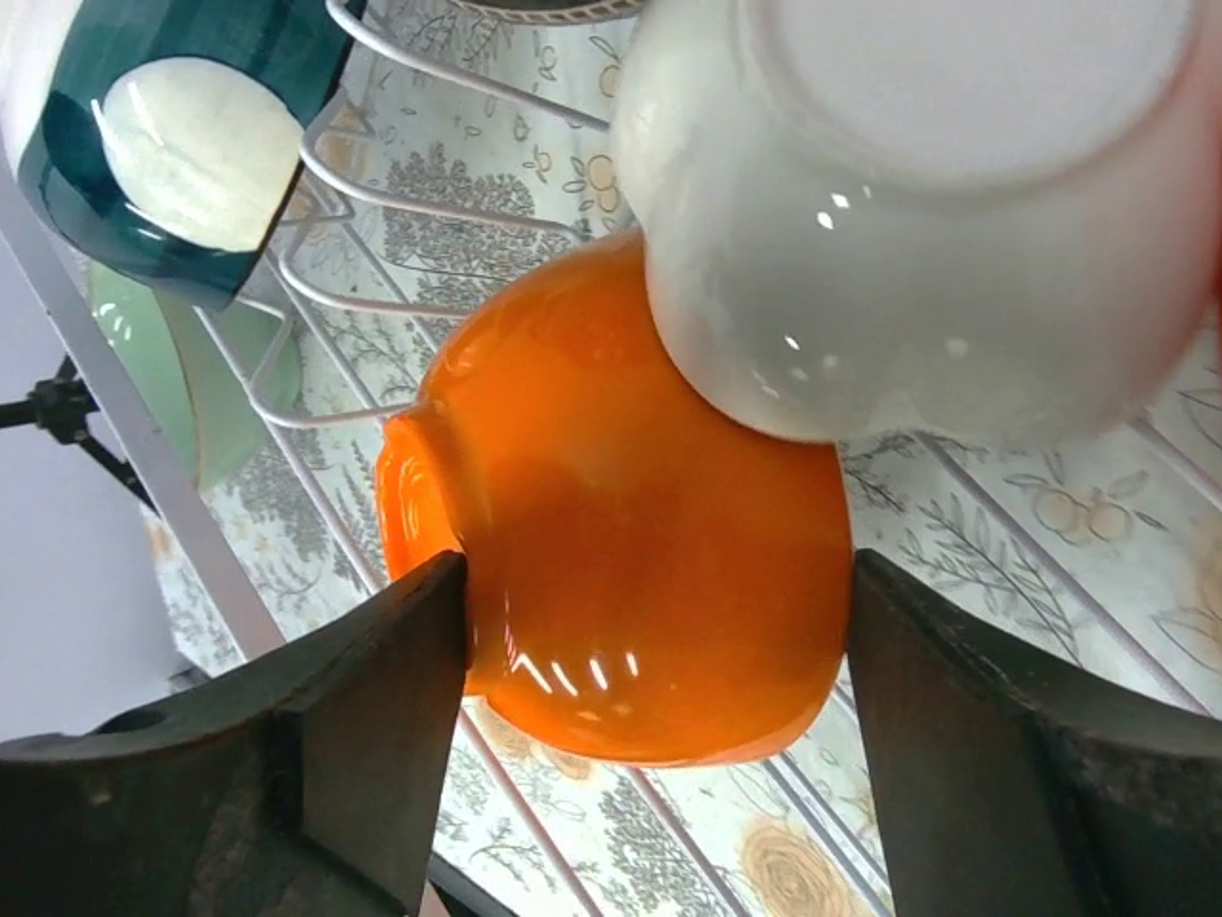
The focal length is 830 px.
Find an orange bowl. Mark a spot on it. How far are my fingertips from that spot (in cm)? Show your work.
Where the fingertips would meet: at (658, 569), depth ≈ 14.9 cm
Orange bowl: at (646, 524), depth ≈ 12.8 cm
Ahead = object depth − fingertip depth = 12.8 − 14.9 = -2.1 cm
Right of the fingertips ≈ -0.2 cm
Down from the fingertips ≈ -1.0 cm
Total distance = √(ahead² + right² + down²) = √((-2.1)² + (-0.2)² + (-1.0)²) = 2.3 cm
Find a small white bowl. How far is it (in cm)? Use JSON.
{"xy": [927, 172], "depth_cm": 10.1}
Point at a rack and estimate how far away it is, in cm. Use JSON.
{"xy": [927, 482], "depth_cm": 19.2}
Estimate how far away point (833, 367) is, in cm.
11.9
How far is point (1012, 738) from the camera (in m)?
0.075
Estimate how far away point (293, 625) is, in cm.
49.1
